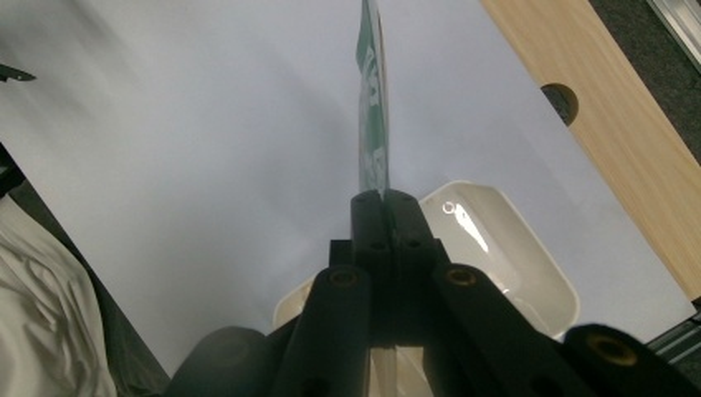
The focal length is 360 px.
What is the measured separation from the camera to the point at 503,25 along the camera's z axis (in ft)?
1.20

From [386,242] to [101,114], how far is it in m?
0.42

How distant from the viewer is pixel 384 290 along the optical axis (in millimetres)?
84

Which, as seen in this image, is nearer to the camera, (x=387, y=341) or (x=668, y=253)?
(x=387, y=341)

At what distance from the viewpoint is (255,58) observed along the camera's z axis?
0.37m

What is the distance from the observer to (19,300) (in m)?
0.45

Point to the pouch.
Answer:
[374, 106]

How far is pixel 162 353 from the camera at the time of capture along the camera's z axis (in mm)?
405

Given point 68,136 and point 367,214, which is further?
point 68,136

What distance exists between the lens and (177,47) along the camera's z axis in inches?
14.74

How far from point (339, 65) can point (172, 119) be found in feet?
0.61

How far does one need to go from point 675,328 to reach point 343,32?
450mm

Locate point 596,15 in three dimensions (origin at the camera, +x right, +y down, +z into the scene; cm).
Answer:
(25.2, -18.7, 36.3)

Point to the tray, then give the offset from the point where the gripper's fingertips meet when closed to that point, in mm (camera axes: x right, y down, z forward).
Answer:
(505, 248), offset (149, 42, 250)

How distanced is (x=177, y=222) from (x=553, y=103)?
1.401 feet

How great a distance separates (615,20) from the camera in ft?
3.33

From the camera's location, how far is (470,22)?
35.3 cm

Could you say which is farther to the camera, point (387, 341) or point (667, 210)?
point (667, 210)

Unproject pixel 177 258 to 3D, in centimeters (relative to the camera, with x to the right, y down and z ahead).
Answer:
(-18.8, 6.5, 39.3)
